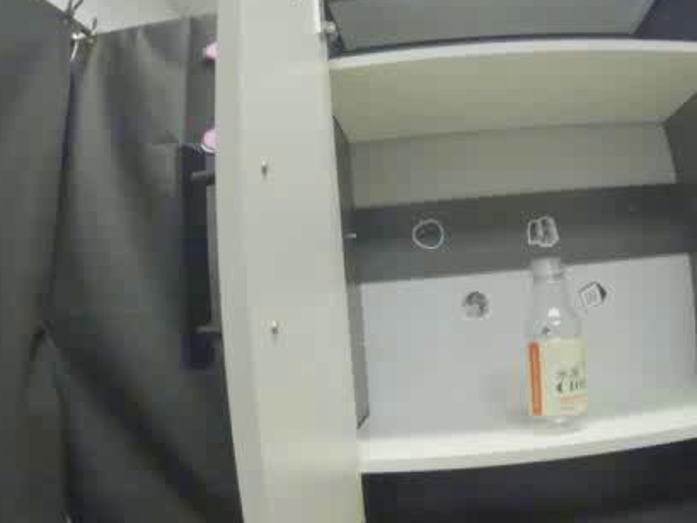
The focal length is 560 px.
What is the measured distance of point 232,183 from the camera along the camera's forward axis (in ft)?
0.924

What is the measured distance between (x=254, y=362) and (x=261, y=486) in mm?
74

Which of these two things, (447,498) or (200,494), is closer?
(447,498)

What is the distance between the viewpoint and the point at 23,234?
41.64 inches

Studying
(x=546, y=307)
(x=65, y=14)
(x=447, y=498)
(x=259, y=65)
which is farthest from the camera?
(x=65, y=14)

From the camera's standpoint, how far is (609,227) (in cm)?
79.2

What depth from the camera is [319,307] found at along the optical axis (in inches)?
16.49

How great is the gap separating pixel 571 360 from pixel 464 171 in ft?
1.322

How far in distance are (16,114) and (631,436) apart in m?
1.378

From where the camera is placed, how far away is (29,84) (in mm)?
1142

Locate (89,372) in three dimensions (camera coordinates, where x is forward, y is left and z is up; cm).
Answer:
(106.0, 55.9, -26.9)

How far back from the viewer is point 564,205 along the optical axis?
2.644ft

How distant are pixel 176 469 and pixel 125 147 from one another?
2.790 ft

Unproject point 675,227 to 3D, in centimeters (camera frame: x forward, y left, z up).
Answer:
(77.3, -53.3, 6.6)

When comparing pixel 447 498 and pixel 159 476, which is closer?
pixel 447 498

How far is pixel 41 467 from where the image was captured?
0.935 m

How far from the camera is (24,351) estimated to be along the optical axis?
990 millimetres

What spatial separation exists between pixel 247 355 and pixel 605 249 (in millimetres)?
696

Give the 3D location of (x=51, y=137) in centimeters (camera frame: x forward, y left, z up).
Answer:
(119.9, 74.7, 36.1)

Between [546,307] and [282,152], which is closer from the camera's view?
[282,152]

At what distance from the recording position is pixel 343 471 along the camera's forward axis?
42.0 centimetres

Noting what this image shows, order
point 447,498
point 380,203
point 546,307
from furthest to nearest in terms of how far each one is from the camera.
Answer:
point 380,203
point 447,498
point 546,307

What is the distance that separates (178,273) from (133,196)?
242 mm
